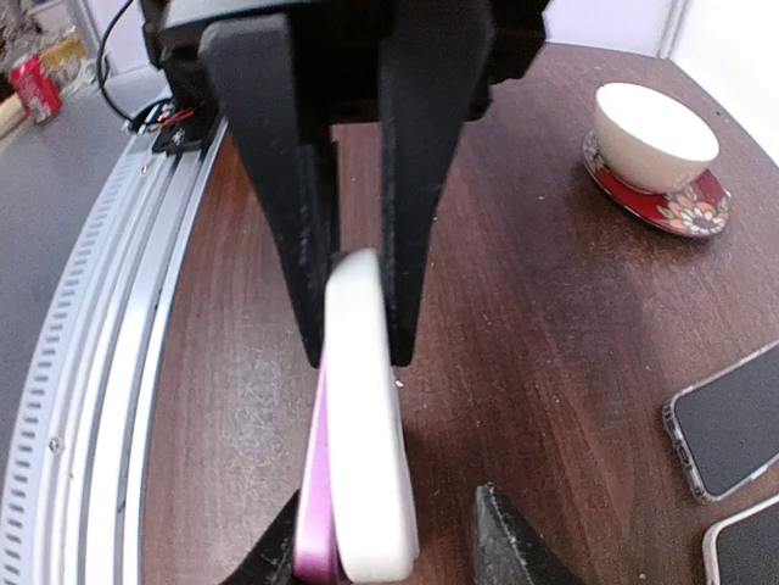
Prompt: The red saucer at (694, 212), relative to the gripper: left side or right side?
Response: right

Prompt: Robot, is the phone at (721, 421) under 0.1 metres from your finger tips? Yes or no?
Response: no

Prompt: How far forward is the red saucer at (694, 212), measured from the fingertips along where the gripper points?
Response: 245 millimetres

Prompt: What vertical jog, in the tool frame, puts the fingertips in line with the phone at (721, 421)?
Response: down: 67 millimetres

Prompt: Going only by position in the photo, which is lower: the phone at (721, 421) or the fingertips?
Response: the fingertips

